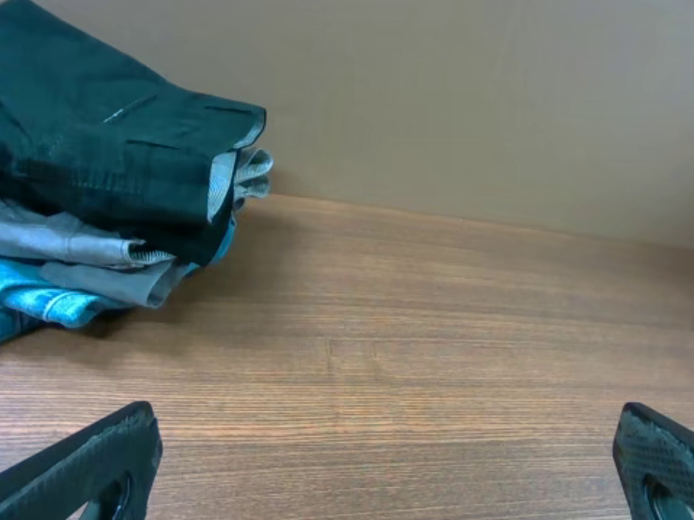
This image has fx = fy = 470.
Q1. Determine the lateral and vertical displacement of the end effector required to align it with the black garment at pixel (63,127) in the gripper's own frame. In metres, please. Leave out the unit. Use signs: + is left and down.
A1. (+0.20, -0.02)

Q2. What is the depth gap between the gripper fingertips and the black garment at pixel (63,127), along the approach direction only? In metres, please. Leave out the unit.
A2. 0.22

